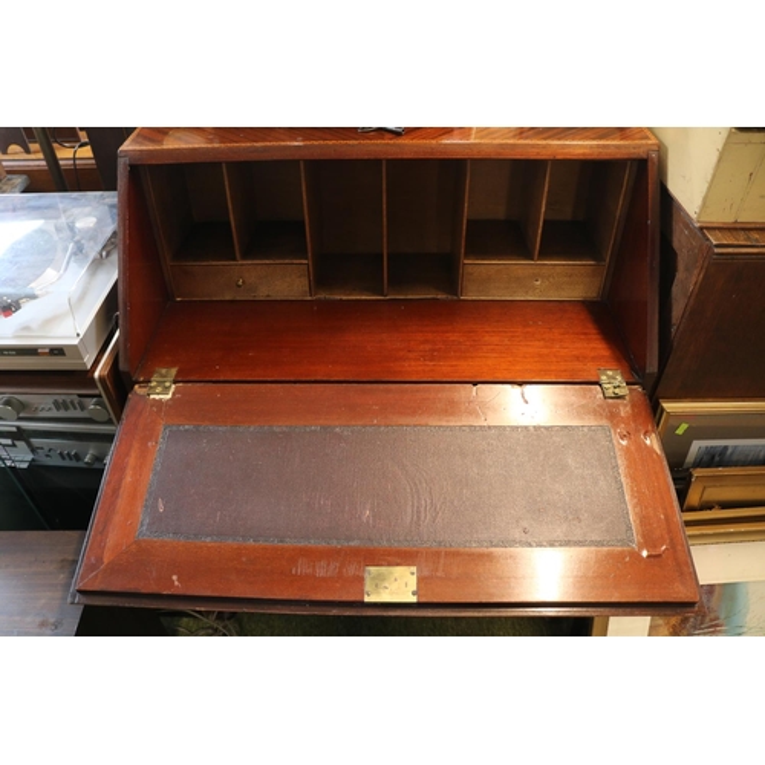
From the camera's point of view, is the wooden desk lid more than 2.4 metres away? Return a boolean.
False
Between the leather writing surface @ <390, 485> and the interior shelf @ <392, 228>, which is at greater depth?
The interior shelf
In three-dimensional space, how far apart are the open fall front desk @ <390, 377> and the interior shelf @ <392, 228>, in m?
Approx. 0.29 metres
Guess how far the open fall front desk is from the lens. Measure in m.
Approx. 1.21 metres
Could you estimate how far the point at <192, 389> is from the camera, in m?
Approx. 1.20 metres
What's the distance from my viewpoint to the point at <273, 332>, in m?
Approx. 1.28 metres
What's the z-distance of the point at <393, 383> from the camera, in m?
Approx. 1.20 metres
